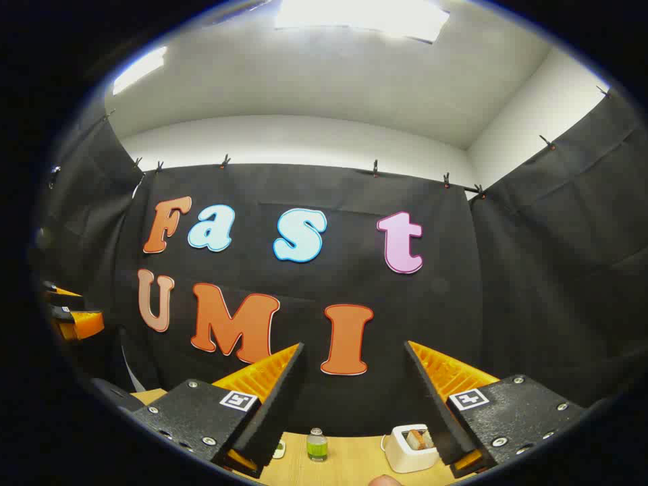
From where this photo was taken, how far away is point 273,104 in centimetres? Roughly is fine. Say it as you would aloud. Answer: Two hundred twenty centimetres
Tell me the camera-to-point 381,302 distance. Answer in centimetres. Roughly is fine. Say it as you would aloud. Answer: Seventy-two centimetres
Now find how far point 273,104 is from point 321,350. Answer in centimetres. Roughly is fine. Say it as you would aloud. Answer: Two hundred ninety-five centimetres
